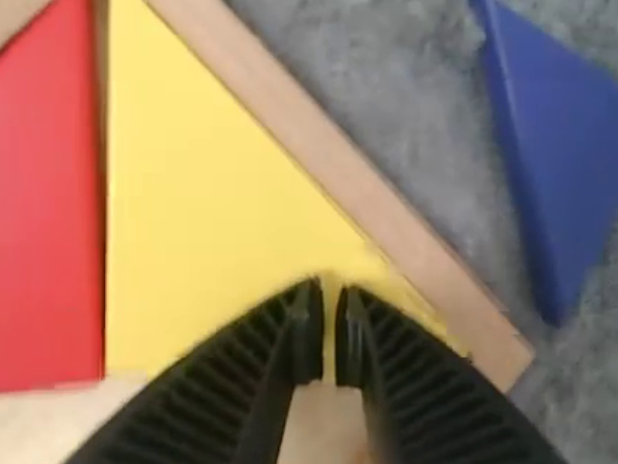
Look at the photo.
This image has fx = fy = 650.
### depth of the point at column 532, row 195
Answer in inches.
5.0 in

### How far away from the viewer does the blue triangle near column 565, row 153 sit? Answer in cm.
12.6 cm

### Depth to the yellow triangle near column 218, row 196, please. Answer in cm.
12.3 cm

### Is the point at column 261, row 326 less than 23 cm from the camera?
Yes

